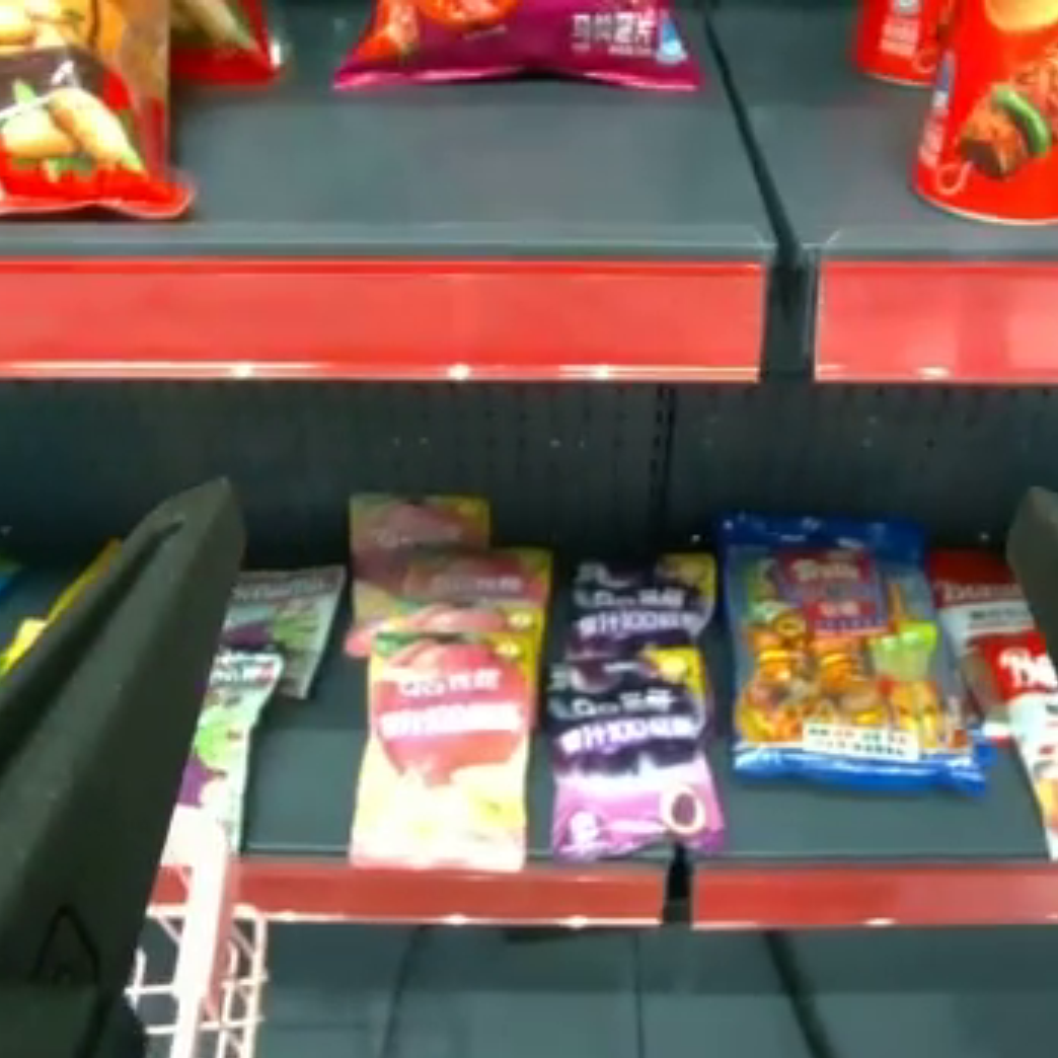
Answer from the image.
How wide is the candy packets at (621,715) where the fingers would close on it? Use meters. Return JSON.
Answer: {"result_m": 0.113}
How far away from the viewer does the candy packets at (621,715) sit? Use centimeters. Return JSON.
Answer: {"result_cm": 68.1}
